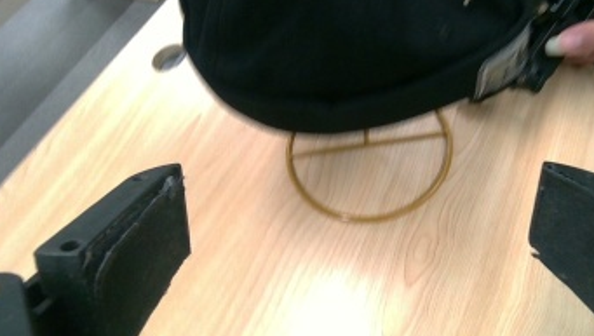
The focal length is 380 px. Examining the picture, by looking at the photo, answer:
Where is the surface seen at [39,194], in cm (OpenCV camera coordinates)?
(-29.7, 3.0, 45.1)

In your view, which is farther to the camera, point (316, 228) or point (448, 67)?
point (316, 228)

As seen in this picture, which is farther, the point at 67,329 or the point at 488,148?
the point at 488,148

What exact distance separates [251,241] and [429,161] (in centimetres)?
17.8

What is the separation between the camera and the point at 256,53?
0.175 meters

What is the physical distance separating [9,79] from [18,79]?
1.90 inches

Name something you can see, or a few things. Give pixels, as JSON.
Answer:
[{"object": "ring", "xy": [371, 176]}]

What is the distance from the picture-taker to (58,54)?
5.251 ft

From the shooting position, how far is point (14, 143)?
1404 millimetres

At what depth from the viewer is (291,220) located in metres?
0.350

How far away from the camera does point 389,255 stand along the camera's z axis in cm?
31.1

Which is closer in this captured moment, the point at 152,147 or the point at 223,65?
the point at 223,65

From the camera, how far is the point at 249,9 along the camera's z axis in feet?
0.543

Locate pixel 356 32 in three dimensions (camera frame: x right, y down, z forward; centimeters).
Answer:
(2.5, -5.7, 15.7)

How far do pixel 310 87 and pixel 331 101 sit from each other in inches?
0.48

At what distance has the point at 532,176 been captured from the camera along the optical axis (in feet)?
1.021

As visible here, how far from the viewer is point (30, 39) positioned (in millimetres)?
1706

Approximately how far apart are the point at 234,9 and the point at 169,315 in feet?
0.901
